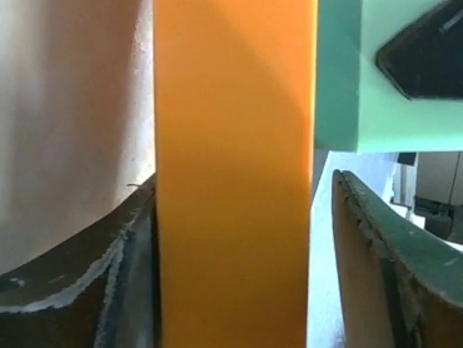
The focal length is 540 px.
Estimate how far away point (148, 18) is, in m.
0.147
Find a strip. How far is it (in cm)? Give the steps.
Position in the image: (229, 124)
Edge pixels: (155, 111), (312, 111)
Size in the image = 312 - 155 = 157 px
Real size ≈ 3.1 cm
Distance = focal length * real size / size in the image = 540 * 3.1 / 157 = 10.7 cm
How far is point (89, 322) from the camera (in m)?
0.068
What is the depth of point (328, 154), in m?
0.368
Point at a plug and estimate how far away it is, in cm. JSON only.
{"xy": [367, 63], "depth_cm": 12.3}
